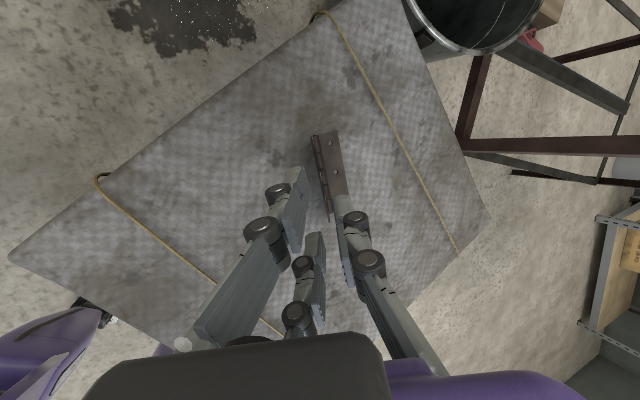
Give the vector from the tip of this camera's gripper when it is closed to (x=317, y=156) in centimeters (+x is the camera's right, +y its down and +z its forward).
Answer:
(-0.6, -5.6, 5.4)

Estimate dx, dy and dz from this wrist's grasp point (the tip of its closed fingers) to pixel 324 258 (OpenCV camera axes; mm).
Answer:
(-1, 26, 15)

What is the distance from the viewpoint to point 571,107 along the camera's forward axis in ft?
3.710

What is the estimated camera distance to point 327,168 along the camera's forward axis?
0.712 ft

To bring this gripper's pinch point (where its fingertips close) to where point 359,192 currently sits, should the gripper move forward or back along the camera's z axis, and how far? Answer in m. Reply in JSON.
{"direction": "forward", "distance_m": 0.083}

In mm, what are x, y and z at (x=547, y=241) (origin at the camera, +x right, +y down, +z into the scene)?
(1312, 239, 1326)

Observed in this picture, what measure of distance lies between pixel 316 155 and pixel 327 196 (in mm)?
43

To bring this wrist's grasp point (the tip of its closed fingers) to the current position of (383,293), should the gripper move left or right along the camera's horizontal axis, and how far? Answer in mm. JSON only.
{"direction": "right", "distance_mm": 20}

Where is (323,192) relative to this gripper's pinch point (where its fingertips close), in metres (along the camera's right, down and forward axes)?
(-0.001, -0.023, 0.043)

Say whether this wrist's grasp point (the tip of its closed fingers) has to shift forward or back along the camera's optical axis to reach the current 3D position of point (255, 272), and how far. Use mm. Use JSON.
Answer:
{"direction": "back", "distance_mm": 74}

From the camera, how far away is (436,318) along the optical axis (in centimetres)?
112.6

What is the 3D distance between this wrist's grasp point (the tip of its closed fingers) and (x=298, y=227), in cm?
4.7

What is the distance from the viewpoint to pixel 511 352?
146.9 centimetres

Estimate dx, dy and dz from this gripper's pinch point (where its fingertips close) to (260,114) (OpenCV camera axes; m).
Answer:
(-0.052, -0.086, 0.035)

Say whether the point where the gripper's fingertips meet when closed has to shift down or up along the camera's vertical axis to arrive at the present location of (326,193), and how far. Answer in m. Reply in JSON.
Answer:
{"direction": "up", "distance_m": 0.023}

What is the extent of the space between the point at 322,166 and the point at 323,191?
0.028 m

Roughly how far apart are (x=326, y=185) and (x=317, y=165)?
3.2cm

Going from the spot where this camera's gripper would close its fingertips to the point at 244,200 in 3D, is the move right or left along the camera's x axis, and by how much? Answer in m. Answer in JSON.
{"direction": "left", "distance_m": 0.069}

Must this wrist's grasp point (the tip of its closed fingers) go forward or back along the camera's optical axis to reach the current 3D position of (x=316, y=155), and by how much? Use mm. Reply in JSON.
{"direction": "forward", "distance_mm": 43}

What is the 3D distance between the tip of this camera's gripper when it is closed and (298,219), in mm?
46
